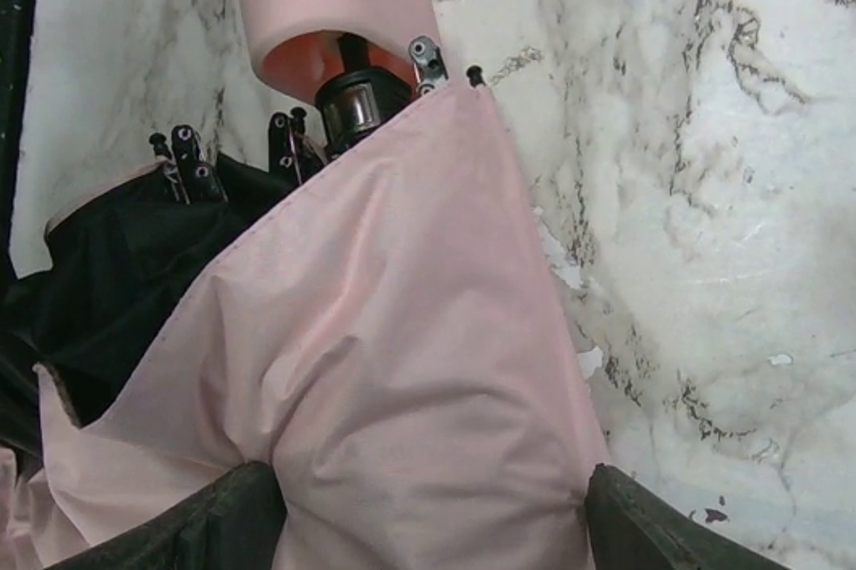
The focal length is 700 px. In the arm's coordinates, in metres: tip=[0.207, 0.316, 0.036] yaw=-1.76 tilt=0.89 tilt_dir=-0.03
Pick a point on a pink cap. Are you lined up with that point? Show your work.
Pink cap: pixel (292, 42)
Spot straight below the gripper: (431, 480)
Error right in the image ≈ -0.026 m
Error up in the image ≈ 0.092 m
Image right, in the arm's axes = (cos(yaw), sin(yaw)) = (cos(-1.76), sin(-1.76)) = (-0.188, -0.982)
Image up, in the arm's axes = (-sin(yaw), cos(yaw)) = (0.982, -0.188)
Move = error right × image right + error up × image up = -0.026 × (-0.188, -0.982) + 0.092 × (0.982, -0.188) = (0.095, 0.008) m
New position = tip + move = (0.207, 0.316) + (0.095, 0.008) = (0.302, 0.324) m
Distance to move = √(0.095² + 0.008²) = 0.095 m
Lined up (within 0.02 m)? 0.095 ≥ 0.02, so no
